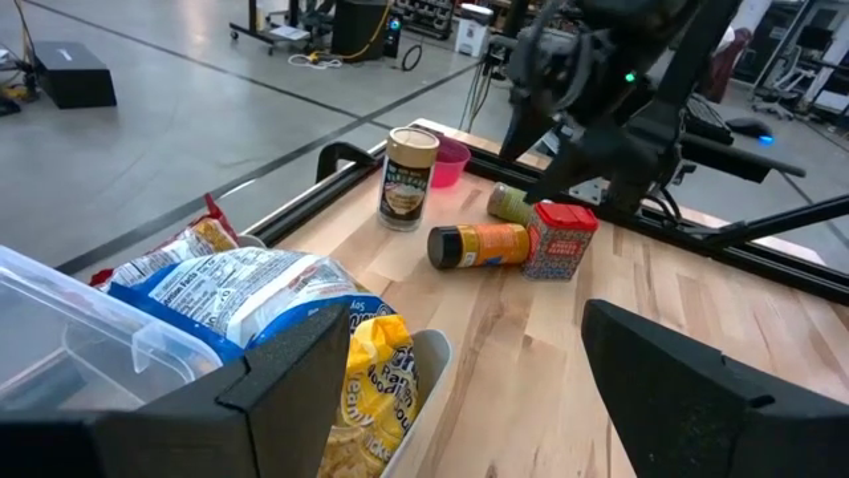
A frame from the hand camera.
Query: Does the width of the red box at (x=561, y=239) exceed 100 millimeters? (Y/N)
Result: N
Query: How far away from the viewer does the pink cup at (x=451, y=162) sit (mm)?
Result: about 677 millimeters
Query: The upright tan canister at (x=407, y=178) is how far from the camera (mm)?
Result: about 488 millimeters
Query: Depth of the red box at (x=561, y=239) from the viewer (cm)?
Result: about 47.2 centimeters
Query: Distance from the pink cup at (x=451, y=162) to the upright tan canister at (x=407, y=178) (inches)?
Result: about 8.1 inches
